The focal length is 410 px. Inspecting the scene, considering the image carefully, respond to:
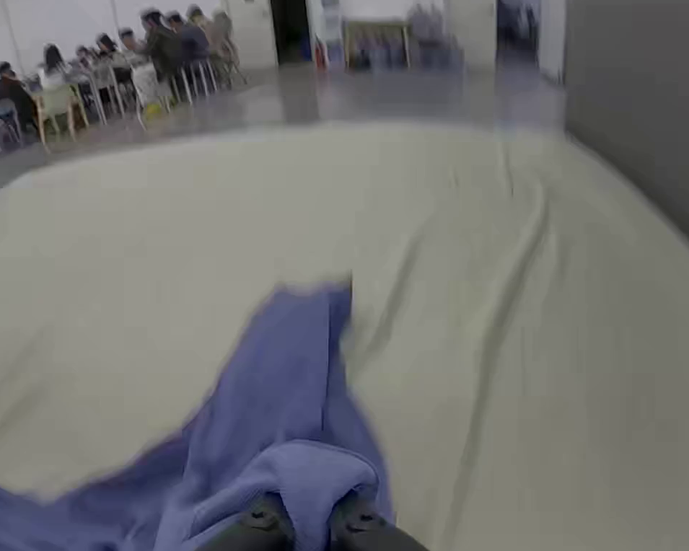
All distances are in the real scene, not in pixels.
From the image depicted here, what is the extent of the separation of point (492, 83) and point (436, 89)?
1.10 meters

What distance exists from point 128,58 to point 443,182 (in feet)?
15.54

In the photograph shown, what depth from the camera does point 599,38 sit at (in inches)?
33.19

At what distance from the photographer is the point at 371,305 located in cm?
51.0

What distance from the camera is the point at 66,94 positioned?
13.341 feet

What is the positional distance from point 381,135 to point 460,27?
20.824ft

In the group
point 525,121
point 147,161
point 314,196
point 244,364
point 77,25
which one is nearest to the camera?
point 244,364

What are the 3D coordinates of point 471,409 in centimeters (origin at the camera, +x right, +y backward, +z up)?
(12.8, -38.0, -12.9)

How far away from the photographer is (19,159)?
4.03m

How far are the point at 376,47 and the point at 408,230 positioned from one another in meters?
6.08

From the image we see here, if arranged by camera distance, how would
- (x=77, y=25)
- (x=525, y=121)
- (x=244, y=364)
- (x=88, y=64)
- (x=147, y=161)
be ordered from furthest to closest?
(x=77, y=25) → (x=88, y=64) → (x=525, y=121) → (x=147, y=161) → (x=244, y=364)

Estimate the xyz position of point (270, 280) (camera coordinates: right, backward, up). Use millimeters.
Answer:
(-101, -561, -7)

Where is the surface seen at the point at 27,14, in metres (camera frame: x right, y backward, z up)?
(-5.719, -5.205, 5.230)

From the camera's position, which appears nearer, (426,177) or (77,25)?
(426,177)

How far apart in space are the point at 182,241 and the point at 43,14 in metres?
8.51

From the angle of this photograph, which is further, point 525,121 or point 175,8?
point 175,8

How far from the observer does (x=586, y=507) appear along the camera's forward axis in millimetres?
285

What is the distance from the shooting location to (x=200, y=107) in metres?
4.40

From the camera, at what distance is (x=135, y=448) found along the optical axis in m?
0.35

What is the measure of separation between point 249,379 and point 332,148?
755 millimetres

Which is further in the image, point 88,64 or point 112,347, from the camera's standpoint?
point 88,64

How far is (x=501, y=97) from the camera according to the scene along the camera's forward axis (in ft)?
14.46

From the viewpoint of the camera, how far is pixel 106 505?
0.28 m
